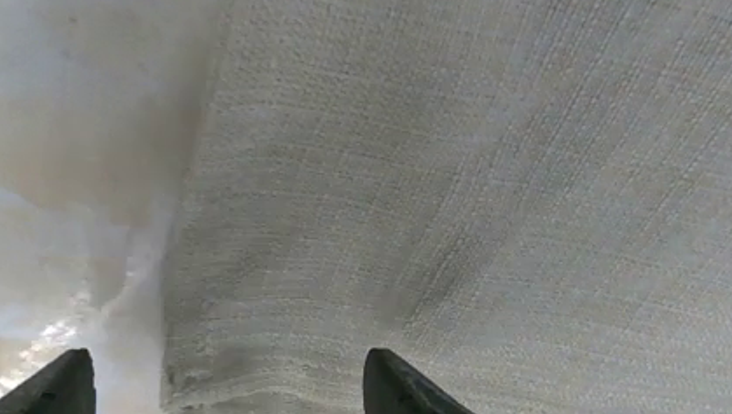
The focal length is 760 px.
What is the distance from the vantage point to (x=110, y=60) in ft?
0.380

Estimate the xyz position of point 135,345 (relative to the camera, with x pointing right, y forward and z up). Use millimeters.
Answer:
(-49, 154, -29)

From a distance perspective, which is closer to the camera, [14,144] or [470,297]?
[14,144]

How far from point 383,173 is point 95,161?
0.165 ft

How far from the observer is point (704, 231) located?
0.501ft

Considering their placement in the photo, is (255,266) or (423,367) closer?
(255,266)

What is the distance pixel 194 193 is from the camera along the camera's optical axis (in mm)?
132

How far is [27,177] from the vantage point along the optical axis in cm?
12.6

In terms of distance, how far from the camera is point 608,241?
152 millimetres

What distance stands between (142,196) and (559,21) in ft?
0.244

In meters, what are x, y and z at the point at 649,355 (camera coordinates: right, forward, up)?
(0.061, 0.173, -0.033)

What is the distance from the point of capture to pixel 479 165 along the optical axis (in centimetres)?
13.7

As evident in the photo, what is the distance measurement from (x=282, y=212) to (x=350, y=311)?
2.9 cm

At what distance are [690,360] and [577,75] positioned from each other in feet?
0.266

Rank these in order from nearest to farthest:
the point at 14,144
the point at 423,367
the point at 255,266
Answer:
1. the point at 14,144
2. the point at 255,266
3. the point at 423,367

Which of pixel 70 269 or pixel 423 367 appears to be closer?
pixel 70 269

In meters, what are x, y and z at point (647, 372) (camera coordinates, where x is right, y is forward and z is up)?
(0.062, 0.177, -0.037)

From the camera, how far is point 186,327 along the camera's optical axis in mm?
152

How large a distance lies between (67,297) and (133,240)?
2.1cm

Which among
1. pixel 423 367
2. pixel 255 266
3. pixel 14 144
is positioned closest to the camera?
pixel 14 144

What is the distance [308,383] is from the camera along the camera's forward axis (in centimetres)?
16.7

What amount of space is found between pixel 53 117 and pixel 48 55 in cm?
1.1

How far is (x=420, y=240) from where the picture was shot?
145mm
